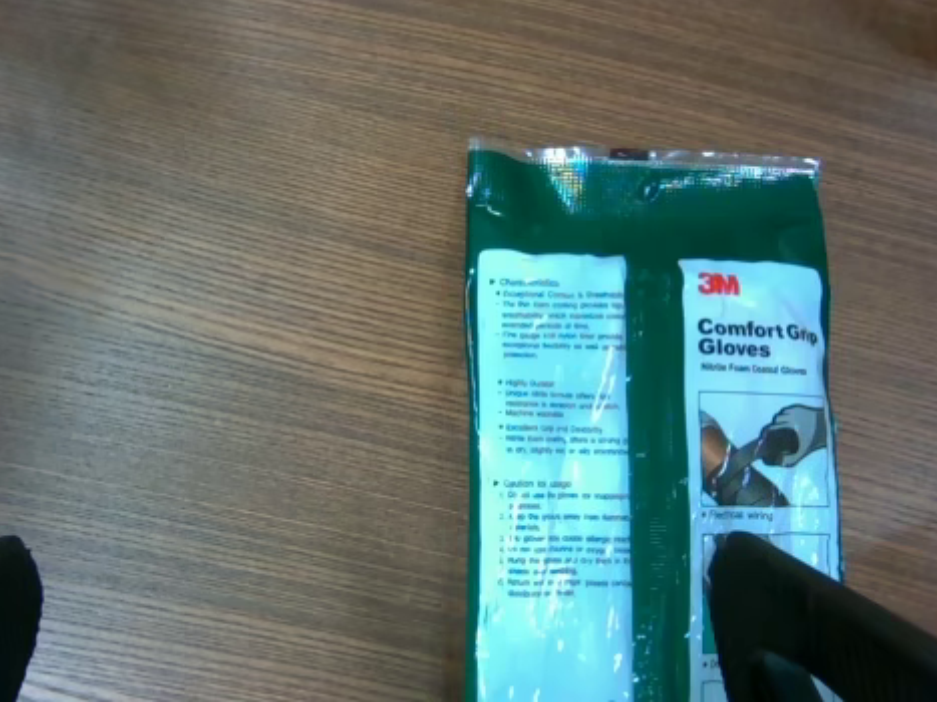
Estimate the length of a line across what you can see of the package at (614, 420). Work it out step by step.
Real size ~ 12.8 cm
Edge pixels: (473, 421), (832, 419)
Size in pixels = sqrt((832 - 473)**2 + (421 - 419)**2) = 359 px
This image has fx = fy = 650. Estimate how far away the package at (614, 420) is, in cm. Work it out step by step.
Distance = focal length * real size / size in pixels = 650 * 12.8 / 359 = 23.2 cm
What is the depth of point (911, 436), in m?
0.24
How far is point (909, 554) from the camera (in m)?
0.24
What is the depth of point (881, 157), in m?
0.26
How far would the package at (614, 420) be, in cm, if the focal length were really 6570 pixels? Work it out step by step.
Distance = focal length * real size / size in pixels = 6570 * 12.8 / 359 = 234.3 cm
